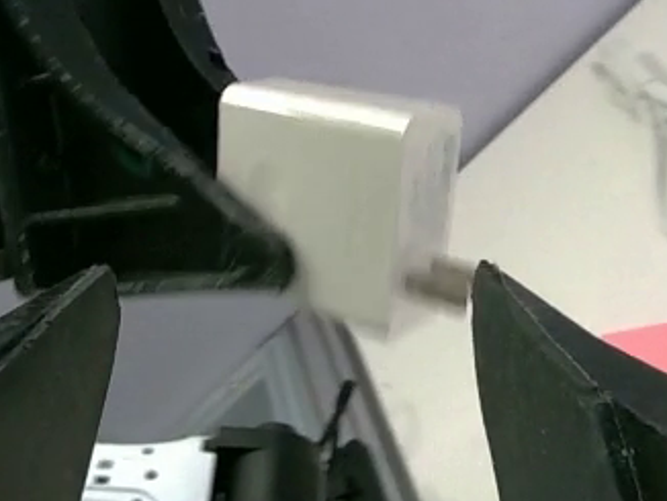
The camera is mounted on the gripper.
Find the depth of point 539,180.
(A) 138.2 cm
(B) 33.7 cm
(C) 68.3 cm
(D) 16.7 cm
C
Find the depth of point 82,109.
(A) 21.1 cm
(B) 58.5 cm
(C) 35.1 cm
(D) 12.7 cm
A
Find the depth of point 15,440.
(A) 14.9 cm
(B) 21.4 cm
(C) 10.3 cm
C
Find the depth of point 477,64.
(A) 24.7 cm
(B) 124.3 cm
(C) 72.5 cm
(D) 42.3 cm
C
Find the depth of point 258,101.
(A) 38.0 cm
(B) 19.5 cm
B
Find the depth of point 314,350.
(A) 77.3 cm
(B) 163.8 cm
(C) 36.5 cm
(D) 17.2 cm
A
